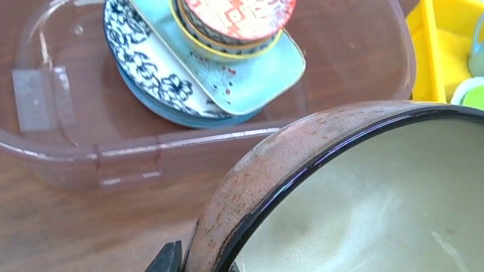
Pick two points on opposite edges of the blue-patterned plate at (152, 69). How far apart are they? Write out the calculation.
Physical span ≈ 15.0 cm
Opposite edges: (104, 10), (197, 117)
Apparent span = √((197 - 104)² + (117 - 10)²) = 142 px
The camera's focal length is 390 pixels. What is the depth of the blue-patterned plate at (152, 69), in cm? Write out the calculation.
Depth = focal length · physical span / apparent span = 390 · 15.0 / 142 = 41.2 cm
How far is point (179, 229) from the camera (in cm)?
42.7
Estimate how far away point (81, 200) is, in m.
0.407
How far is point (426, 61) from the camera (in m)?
0.549
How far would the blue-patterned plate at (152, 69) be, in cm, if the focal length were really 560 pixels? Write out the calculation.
Depth = focal length · physical span / apparent span = 560 · 15.0 / 142 = 59.2 cm
